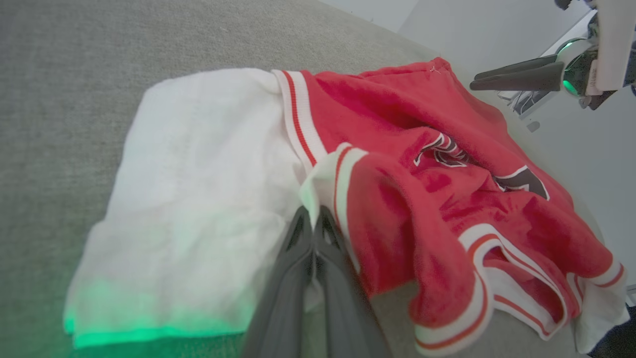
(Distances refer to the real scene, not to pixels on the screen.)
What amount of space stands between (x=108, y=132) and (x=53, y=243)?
0.046 metres

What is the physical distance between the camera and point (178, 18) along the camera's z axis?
0.513 feet

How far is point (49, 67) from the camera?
4.01 inches

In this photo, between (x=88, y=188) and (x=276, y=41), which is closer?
(x=88, y=188)

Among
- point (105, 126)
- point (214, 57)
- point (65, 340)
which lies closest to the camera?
point (65, 340)

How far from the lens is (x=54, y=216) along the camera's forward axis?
0.077 meters

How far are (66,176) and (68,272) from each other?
3.4 cm

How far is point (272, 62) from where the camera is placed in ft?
0.556

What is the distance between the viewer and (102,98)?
0.104m

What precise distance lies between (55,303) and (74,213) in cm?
2.8

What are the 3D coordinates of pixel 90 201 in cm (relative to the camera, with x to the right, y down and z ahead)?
(-8.0, 1.0, 8.4)

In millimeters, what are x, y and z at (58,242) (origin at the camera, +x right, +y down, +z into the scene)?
(-83, 22, 75)

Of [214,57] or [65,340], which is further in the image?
[214,57]

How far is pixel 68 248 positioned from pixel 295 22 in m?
0.226

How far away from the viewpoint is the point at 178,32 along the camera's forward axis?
148mm

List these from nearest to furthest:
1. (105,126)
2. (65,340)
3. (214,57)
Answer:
(65,340) → (105,126) → (214,57)

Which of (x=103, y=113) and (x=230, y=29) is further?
(x=230, y=29)

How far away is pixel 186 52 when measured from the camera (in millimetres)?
140

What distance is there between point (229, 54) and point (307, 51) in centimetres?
7.1

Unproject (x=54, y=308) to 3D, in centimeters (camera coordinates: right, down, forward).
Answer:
(-7.8, 4.0, 6.7)

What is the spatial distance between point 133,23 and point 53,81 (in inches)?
2.42

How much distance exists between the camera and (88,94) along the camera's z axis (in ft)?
0.337

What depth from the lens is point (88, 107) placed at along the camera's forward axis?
0.100 metres
